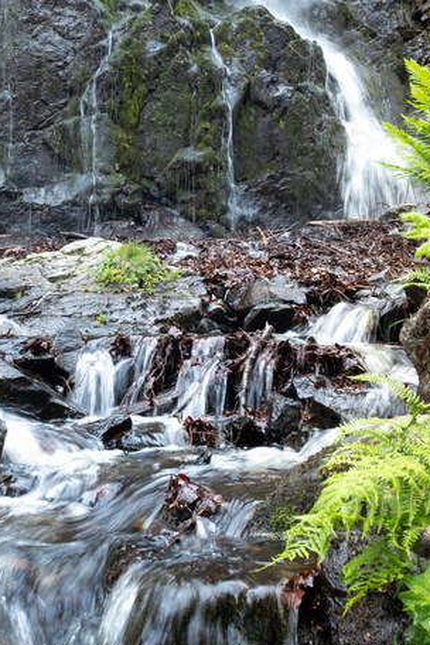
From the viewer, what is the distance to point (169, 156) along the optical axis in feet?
40.0

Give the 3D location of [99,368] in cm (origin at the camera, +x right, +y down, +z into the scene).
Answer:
(-105, 39, 686)

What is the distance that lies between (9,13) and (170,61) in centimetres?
298

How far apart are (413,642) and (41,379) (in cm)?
473

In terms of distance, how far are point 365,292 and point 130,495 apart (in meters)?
4.07

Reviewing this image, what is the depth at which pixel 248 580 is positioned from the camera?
338cm

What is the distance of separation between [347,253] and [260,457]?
5.20 metres

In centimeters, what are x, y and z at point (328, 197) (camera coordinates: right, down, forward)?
(193, -216, 1257)

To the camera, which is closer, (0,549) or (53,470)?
(0,549)

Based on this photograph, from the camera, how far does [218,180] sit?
12.3 m

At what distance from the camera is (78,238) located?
11509 millimetres

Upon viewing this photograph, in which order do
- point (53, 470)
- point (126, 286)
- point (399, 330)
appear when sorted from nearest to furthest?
point (53, 470) < point (399, 330) < point (126, 286)

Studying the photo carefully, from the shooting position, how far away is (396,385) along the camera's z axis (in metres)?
2.42

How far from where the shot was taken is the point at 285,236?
448 inches

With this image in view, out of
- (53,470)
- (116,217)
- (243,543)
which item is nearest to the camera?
(243,543)

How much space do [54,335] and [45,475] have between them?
2.58 meters

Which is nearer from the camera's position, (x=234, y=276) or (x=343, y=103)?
(x=234, y=276)

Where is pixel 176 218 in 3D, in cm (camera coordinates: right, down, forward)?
(-64, -174, 1215)

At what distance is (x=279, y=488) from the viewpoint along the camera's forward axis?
4074 millimetres

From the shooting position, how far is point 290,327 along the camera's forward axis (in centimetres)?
741

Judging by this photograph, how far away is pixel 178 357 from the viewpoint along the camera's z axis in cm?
689

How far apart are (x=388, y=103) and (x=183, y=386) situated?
373 inches

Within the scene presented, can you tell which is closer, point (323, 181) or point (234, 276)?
point (234, 276)
